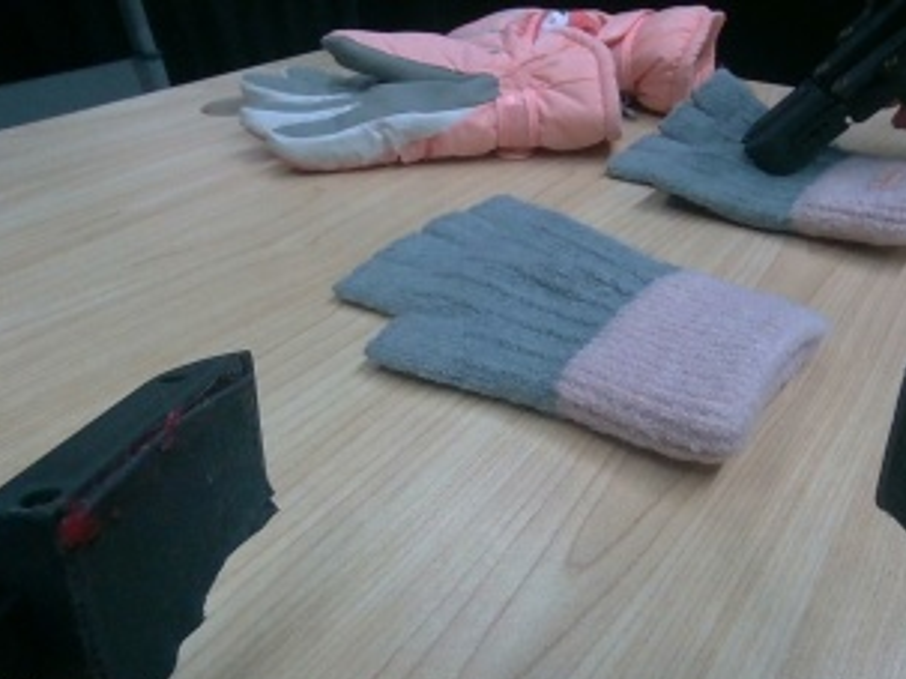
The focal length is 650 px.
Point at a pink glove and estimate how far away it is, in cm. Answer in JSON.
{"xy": [512, 94], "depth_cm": 33.8}
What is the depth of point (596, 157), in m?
0.359
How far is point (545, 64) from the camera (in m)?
0.346
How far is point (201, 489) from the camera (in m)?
0.076
